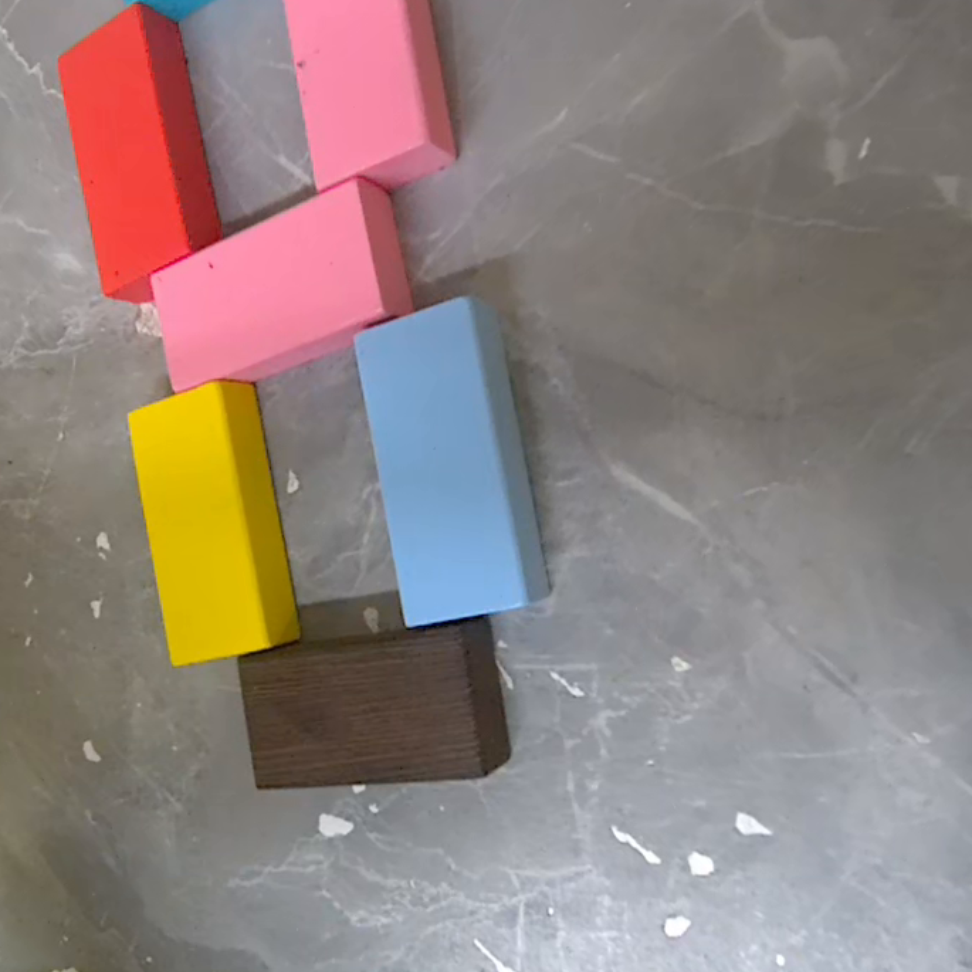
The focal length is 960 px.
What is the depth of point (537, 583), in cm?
19.7
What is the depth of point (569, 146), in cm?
19.7
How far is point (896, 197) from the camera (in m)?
0.170
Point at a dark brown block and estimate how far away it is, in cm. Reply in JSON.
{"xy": [380, 707], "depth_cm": 20.7}
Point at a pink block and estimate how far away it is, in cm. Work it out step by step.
Position in the image: (362, 51)
Opposite edges: (290, 36), (429, 12)
Apparent size = √((429 - 290)² + (36 - 12)²) = 141 px
Actual size ≈ 3.1 cm
Distance from the camera = focal length · actual size / apparent size = 960 · 3.1 / 141 = 21.1 cm
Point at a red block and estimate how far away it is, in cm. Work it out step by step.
Position in the image: (125, 68)
Opposite edges: (112, 21), (163, 265)
Apparent size = √((163 - 112)² + (265 - 21)²) = 249 px
Actual size ≈ 5.8 cm
Distance from the camera = focal length · actual size / apparent size = 960 · 5.8 / 249 = 22.4 cm
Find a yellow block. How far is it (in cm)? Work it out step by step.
Position in the image: (220, 554)
Opposite edges: (148, 533), (277, 509)
Apparent size = √((277 - 148)² + (533 - 509)²) = 131 px
Actual size ≈ 3.3 cm
Distance from the camera = focal length · actual size / apparent size = 960 · 3.3 / 131 = 24.2 cm
